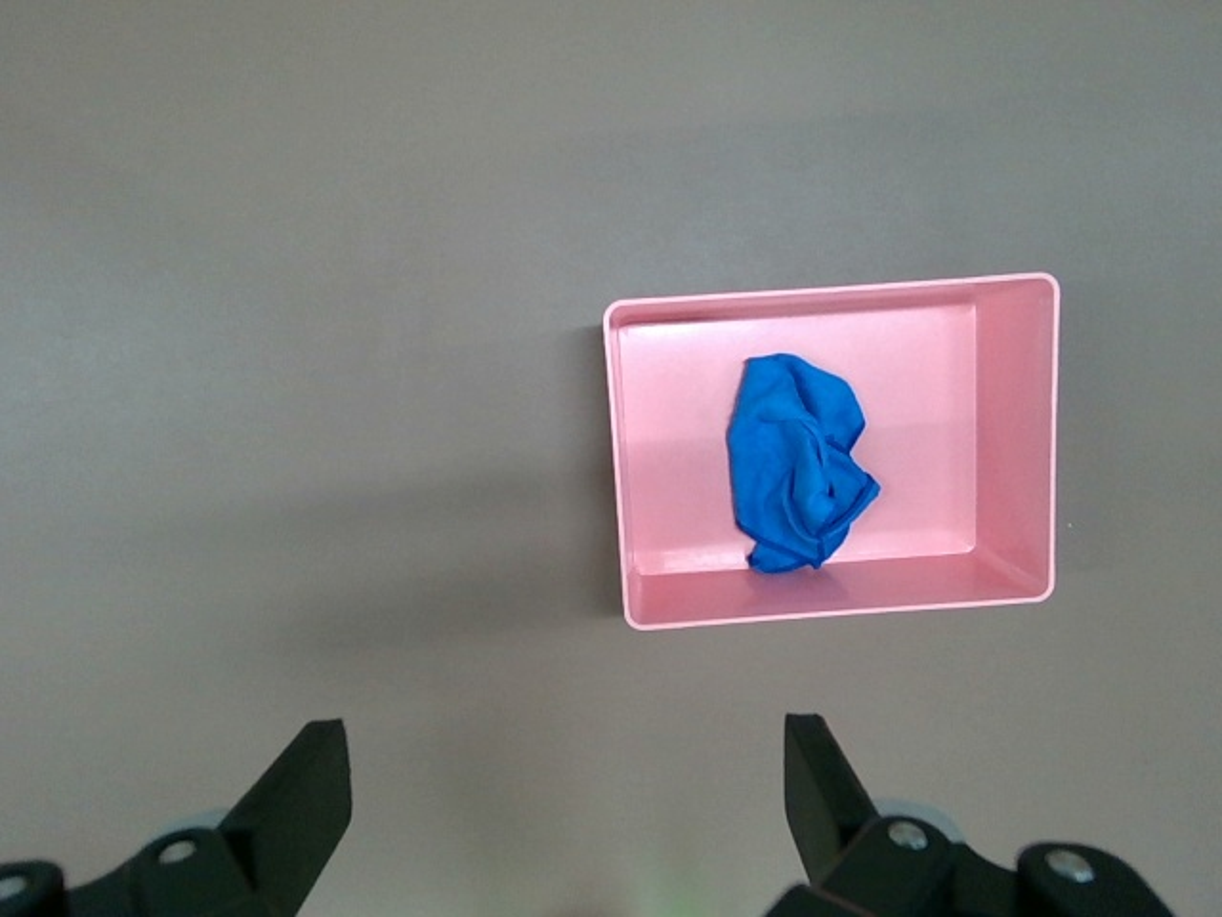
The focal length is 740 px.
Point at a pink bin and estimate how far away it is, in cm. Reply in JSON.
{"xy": [948, 362], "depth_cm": 60.9}
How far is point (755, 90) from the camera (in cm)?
57.3
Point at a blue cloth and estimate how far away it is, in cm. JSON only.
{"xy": [799, 486], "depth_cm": 58.4}
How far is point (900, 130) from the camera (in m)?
0.58
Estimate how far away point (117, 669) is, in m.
0.65
